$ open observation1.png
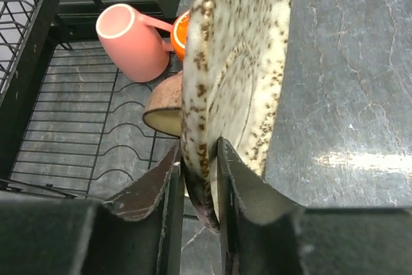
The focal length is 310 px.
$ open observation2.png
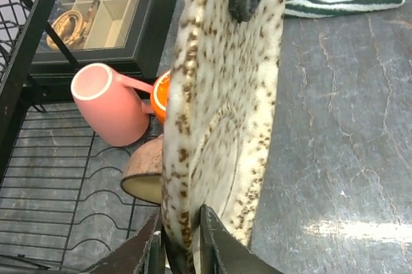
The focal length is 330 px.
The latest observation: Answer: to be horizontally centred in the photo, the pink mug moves right.
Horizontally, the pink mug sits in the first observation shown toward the left.
